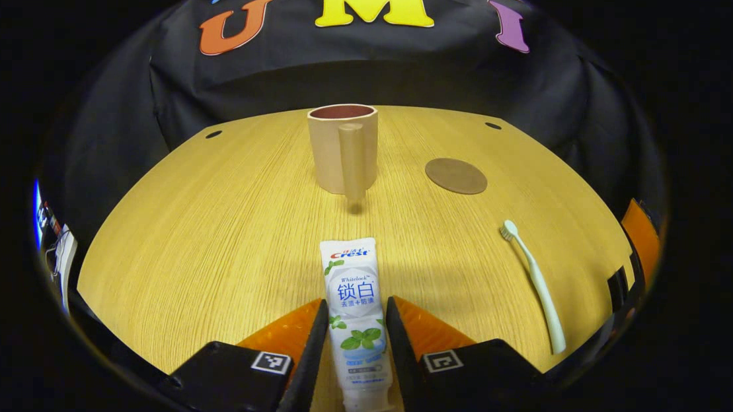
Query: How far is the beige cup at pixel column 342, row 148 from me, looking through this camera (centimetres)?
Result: 16.6 centimetres.
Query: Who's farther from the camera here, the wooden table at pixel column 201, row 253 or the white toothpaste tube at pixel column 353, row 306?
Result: The wooden table.
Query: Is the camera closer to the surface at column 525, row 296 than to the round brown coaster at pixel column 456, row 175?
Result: Yes.
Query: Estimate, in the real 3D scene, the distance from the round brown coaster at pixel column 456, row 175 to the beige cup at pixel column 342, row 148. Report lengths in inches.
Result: 6.7 inches.
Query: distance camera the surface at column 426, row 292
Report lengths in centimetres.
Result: 14.6 centimetres.
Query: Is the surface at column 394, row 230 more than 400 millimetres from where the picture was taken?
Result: No.
